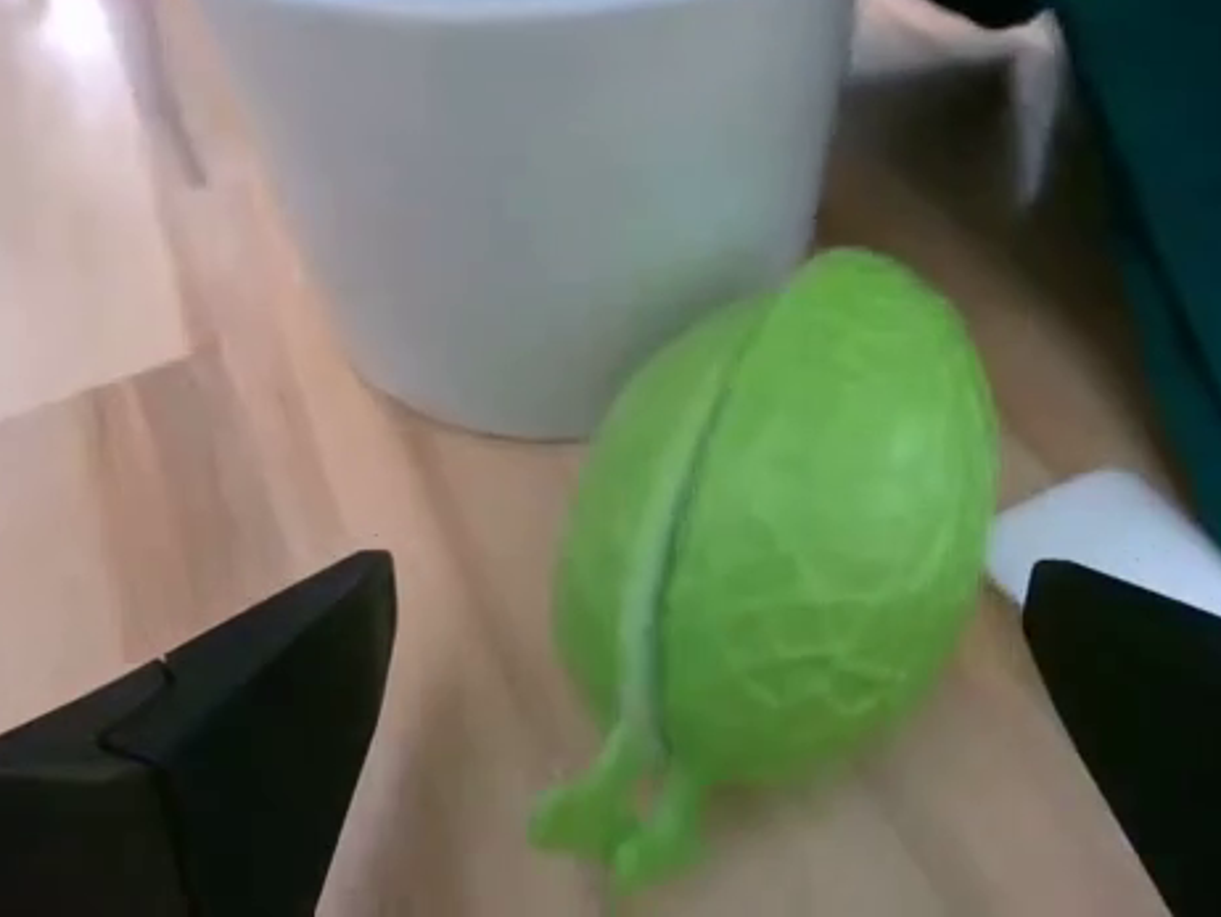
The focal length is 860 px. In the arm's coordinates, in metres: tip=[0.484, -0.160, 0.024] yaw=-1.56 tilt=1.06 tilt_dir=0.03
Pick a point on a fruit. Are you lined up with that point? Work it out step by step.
Fruit: pixel (778, 561)
Spot straight below the gripper: (707, 594)
Error right in the image ≈ 0.006 m
Error up in the image ≈ -0.008 m, after correcting for the viewing angle (in raw pixels, the point is above the landing spot)
Image right, in the arm's axes = (cos(yaw), sin(yaw)) = (cos(-1.56), sin(-1.56)) = (0.011, -1.000)
Image up, in the arm's axes = (-sin(yaw), cos(yaw)) = (1.000, 0.011)
Move = error right × image right + error up × image up = 0.006 × (0.011, -1.000) + (-0.008) × (1.000, 0.011) = (-0.008, -0.006) m
Target = tip + move = (0.484, -0.160) + (-0.008, -0.006) = (0.476, -0.166) m
Distance to move = √((-0.008)² + (-0.006)²) = 0.010 m
Lined up (within 0.02 m)? 0.010 < 0.02, so yes
